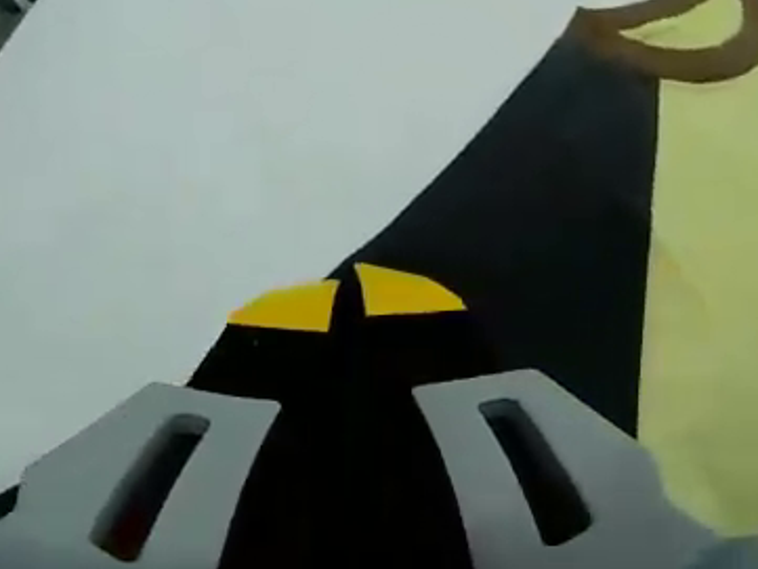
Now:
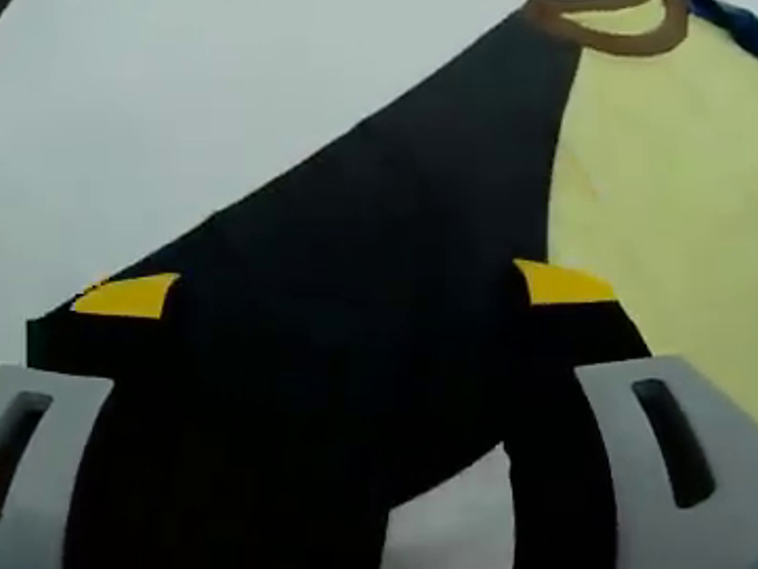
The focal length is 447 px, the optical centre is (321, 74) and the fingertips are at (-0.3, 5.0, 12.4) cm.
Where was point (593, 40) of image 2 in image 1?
[667, 65]
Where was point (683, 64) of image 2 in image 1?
out of view
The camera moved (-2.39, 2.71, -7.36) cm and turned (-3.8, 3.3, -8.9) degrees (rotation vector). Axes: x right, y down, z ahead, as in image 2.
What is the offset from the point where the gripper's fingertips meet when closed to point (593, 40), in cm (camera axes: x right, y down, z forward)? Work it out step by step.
Same point in image 1: (667, 65)
Lens distortion: too large to triangulate
Estimated depth ~ 22.7 cm
Right of the camera ~ 16.0 cm
Down from the camera ~ -2.0 cm
From the fingertips = (right, down, depth) - fingertips = (16.0, -2.0, 22.7) - (-0.3, 5.0, 12.4) = (16.3, -7.0, 10.3) cm
Is that point where the fingertips would close? no
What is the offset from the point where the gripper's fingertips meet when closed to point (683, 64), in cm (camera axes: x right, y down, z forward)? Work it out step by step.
Same point in image 1: out of view, so can't triangulate
Estimated depth ~ 20.3 cm
Right of the camera ~ 21.8 cm
Down from the camera ~ -0.6 cm
From the fingertips = (right, down, depth) - fingertips = (21.8, -0.6, 20.3) - (-0.3, 5.0, 12.4) = (22.1, -5.6, 7.9) cm
Is that point where the fingertips would close? no
